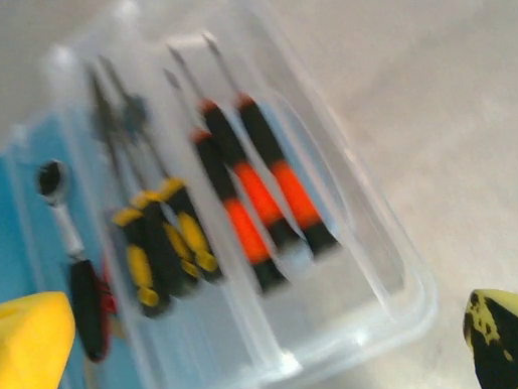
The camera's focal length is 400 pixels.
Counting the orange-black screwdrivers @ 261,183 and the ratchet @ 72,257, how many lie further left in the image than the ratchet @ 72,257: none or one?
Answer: None
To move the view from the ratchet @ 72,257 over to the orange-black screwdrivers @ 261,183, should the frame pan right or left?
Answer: Right
